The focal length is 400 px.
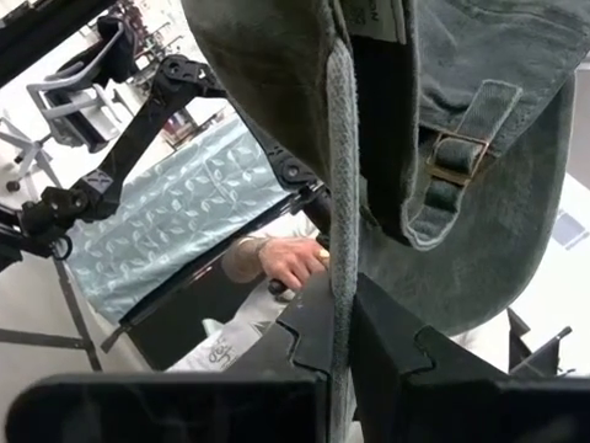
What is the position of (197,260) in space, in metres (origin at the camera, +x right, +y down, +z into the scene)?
(-0.589, 0.233, 2.399)

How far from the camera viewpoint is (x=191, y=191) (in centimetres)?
242.9

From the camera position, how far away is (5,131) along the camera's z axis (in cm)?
271.1

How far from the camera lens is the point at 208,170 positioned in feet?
7.976

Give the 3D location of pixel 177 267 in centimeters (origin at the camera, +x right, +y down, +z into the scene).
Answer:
(-70.3, 27.6, 238.4)

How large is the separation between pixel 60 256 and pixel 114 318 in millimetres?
1921

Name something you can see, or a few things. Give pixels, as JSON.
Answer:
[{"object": "buckle strap", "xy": [461, 148]}]

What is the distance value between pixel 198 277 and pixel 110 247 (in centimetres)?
59.3

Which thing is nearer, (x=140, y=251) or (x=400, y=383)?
(x=400, y=383)

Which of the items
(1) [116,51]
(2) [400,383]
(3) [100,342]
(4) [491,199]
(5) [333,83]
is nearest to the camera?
(2) [400,383]

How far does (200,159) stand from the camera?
2452mm

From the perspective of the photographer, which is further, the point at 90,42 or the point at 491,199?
the point at 90,42

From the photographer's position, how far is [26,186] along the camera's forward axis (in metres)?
2.653

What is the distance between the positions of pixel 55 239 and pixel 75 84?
7.498 ft

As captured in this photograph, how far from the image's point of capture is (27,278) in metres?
2.098

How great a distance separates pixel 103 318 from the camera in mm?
2420

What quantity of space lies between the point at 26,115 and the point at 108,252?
1277 mm

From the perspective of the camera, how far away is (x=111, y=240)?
2462mm
